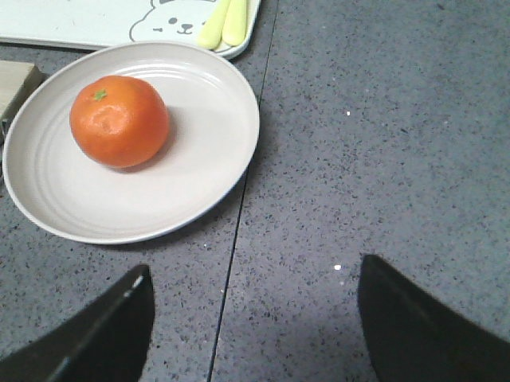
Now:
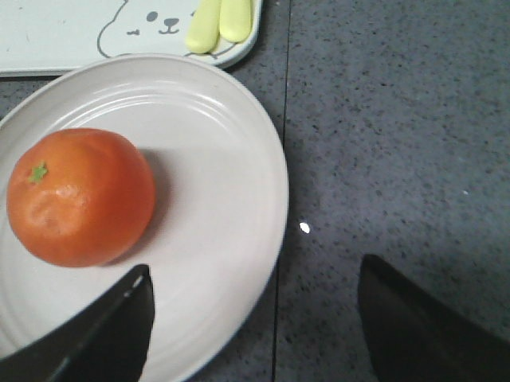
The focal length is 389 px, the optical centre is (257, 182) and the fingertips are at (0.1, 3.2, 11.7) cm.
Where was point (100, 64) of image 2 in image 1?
[135, 44]
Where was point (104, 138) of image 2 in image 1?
[144, 83]
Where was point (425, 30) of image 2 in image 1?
[361, 55]
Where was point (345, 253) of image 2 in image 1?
[290, 179]
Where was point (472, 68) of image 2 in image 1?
[386, 82]
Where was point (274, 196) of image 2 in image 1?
[249, 137]
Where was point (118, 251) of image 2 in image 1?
[142, 156]
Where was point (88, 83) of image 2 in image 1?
[124, 56]
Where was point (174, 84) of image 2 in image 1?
[187, 65]
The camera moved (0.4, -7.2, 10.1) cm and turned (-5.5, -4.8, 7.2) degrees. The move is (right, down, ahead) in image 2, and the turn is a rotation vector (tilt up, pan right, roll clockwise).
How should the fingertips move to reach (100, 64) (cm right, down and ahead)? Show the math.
Same point in image 1: (135, 44)
Lens distortion: small
Without the rotation = (135, 44) rotated by (5.5, 4.8, -7.2) degrees = (147, 19)
Parallax in x = 147 − 100 = 47 px
Pixels from centre = 147 − 257 = -110 px
Depth = (focal length × move right − pixels from centre × move ahead) ÷ parallax = (389 × 0.4 − (-110) × 10.1) ÷ 47 = (155.6 − (-1111)) ÷ 47 = 1266.6 ÷ 47 = 26.9 cm
Right of the camera = (x − centre x) × depth ÷ focal length = (100 − 257) × 26.9 ÷ 389 = -10.9 cm
Down from the camera = (y − centre y) × depth ÷ focal length = (64 − 182) × 26.9 ÷ 389 = -8.2 cm
Offset = (right, down, depth) − fingertips = (-10.9, -8.2, 26.9) − (0.1, 3.2, 11.7) = (-11.0, -11.4, 15.2) cm
Between the fingers? no
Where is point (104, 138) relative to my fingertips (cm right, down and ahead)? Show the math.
Same point in image 1: (144, 83)
Lens distortion: small
Without the rotation = (144, 83) rotated by (5.5, 4.8, -7.2) degrees = (162, 58)
Parallax in y = 58 − 138 = -80 px
Pixels from centre = 58 − 182 = -124 px
Depth = (focal length × move down − pixels from centre × move ahead) ÷ parallax = (389 × (-7.2) − (-124) × 10.1) ÷ (-80) = (-2800.8 − (-1252.4)) ÷ (-80) = -1548.4 ÷ (-80) = 19.4 cm
Right of the camera = (x − centre x) × depth ÷ focal length = (104 − 257) × 19.4 ÷ 389 = -7.6 cm
Down from the camera = (y − centre y) × depth ÷ focal length = (138 − 182) × 19.4 ÷ 389 = -2.2 cm
Offset = (right, down, depth) − fingertips = (-7.6, -2.2, 19.4) − (0.1, 3.2, 11.7) = (-7.7, -5.4, 7.7) cm
Between the fingers? no
